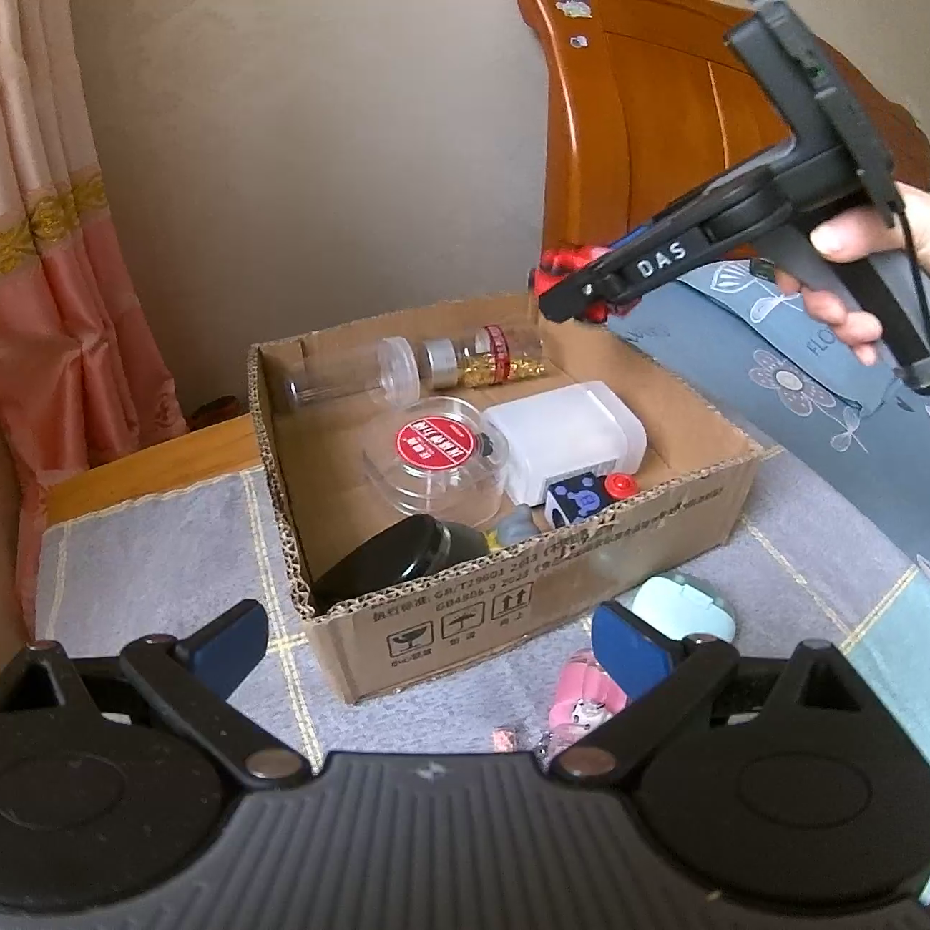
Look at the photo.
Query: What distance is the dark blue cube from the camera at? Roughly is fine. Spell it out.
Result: Twenty-eight centimetres
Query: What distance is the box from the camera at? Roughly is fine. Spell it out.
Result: Twenty-five centimetres
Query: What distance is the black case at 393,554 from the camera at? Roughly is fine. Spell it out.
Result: Twenty-two centimetres
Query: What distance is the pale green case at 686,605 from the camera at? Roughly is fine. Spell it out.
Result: Twenty-five centimetres
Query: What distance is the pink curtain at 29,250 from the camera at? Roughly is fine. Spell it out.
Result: Thirty-nine centimetres
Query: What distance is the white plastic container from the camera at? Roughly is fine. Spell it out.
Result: Thirty centimetres
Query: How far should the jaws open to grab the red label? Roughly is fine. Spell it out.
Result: Five centimetres
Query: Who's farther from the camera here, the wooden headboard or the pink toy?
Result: The wooden headboard
